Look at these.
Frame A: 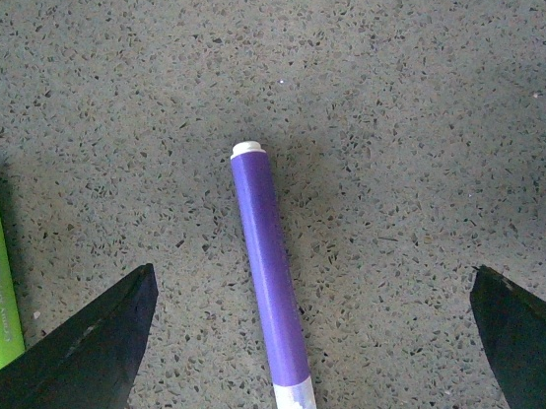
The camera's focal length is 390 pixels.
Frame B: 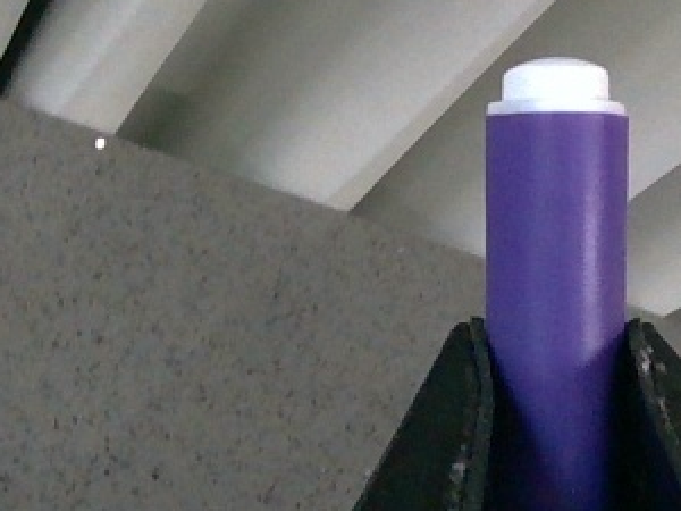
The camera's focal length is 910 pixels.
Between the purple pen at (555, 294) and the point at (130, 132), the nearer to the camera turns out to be the purple pen at (555, 294).
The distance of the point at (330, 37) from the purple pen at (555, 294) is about 0.341m.
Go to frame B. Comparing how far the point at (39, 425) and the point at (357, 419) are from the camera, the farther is the point at (357, 419).
